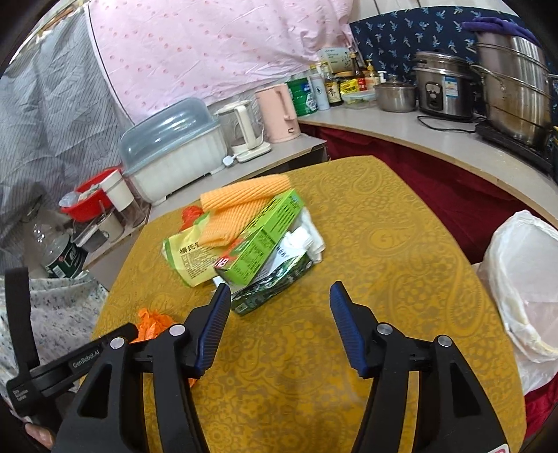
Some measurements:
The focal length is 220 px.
> Point to any table, then give the depth in mm.
401,244, 266 mm
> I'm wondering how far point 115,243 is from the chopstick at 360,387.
can't see any chopstick
> depth of point 276,86
about 679 mm
> Looking at this photo, what's the depth of the white kettle?
about 732 mm
